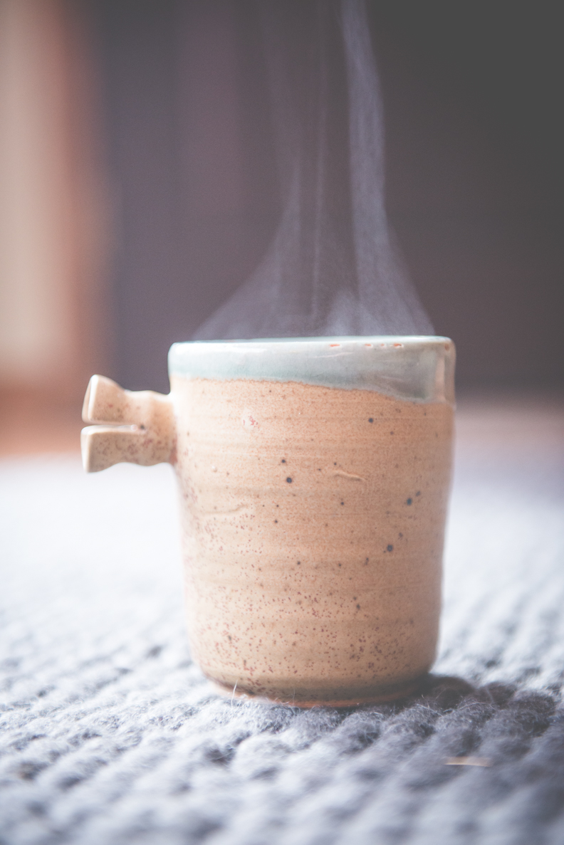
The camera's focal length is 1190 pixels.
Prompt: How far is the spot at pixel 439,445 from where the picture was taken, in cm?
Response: Around 35.9 centimetres.

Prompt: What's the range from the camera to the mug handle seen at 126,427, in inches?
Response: Around 14.3 inches.

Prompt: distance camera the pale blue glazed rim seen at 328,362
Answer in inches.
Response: Around 13.4 inches.

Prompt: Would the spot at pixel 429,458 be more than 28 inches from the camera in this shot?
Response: No.

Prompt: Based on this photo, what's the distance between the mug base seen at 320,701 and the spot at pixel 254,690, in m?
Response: Around 0.020 metres.

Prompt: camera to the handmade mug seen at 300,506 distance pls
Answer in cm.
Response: Around 34.4 centimetres.

